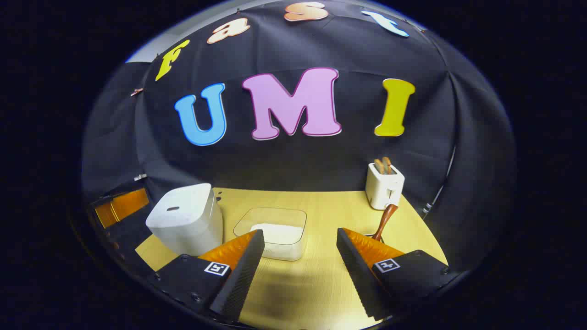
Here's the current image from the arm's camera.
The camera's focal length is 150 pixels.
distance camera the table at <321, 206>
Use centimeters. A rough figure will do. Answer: 62 centimeters
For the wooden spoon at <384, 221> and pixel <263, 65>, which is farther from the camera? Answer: pixel <263, 65>
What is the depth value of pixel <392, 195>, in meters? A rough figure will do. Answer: 0.48 meters
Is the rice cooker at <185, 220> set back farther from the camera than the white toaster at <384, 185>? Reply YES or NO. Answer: NO
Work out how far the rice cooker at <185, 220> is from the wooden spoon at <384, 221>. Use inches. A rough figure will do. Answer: 20 inches
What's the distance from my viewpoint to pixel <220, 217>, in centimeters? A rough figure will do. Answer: 50 centimeters
